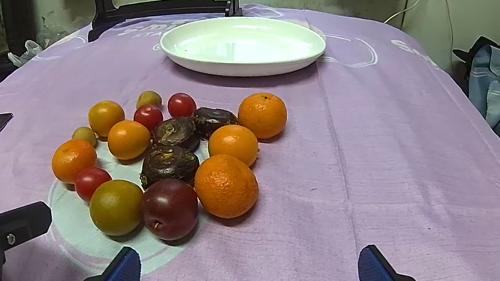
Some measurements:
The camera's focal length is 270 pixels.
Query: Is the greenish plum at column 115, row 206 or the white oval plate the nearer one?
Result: The greenish plum.
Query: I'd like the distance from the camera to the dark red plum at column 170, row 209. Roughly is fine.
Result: 16 centimeters.
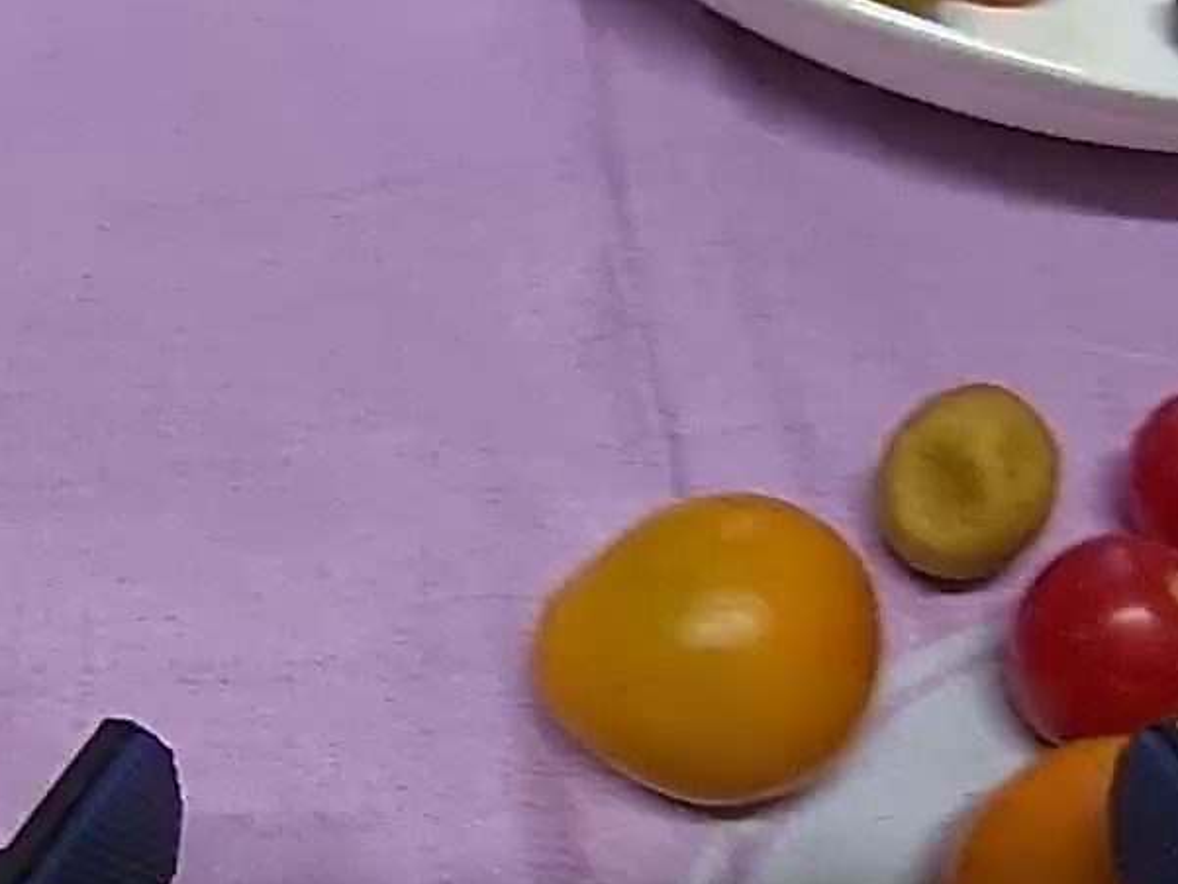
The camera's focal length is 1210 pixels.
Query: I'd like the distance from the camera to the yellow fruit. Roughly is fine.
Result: 13 centimeters.
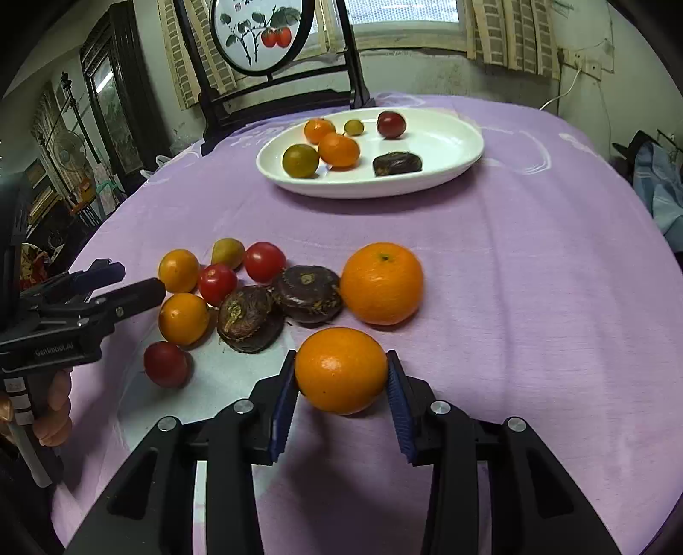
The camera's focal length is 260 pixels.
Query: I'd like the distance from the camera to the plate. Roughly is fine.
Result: 18 centimeters.
